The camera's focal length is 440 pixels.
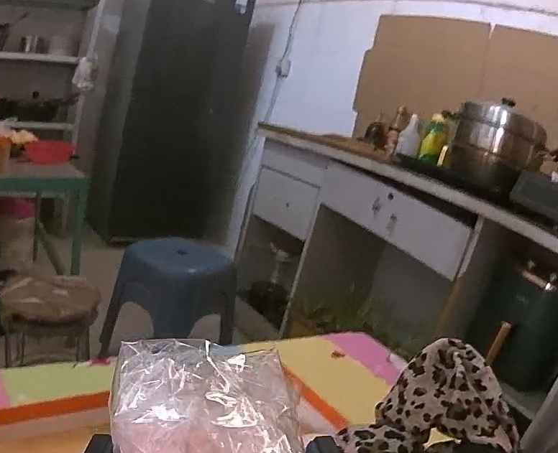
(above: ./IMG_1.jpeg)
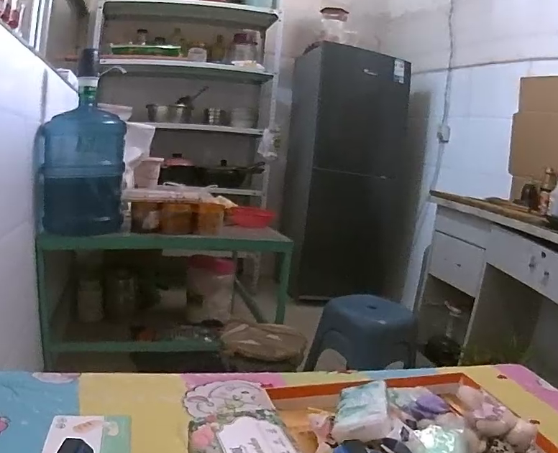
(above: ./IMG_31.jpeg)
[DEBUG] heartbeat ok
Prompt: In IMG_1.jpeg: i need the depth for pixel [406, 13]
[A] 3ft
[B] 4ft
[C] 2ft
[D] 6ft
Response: [D] 6ft

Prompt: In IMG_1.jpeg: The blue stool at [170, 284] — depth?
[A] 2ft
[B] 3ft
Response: [B] 3ft

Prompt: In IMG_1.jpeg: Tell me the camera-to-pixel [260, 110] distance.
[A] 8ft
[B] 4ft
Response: [A] 8ft

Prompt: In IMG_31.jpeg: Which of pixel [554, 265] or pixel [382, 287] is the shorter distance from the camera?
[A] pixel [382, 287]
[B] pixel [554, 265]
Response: [B] pixel [554, 265]

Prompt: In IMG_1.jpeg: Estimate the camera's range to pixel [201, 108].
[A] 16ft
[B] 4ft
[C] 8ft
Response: [C] 8ft

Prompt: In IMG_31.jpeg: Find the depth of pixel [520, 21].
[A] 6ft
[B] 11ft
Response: [A] 6ft

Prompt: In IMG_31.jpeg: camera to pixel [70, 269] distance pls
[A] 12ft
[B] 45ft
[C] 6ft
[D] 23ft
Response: [C] 6ft

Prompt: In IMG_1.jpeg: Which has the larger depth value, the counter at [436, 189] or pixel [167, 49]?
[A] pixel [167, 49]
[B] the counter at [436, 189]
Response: [A] pixel [167, 49]

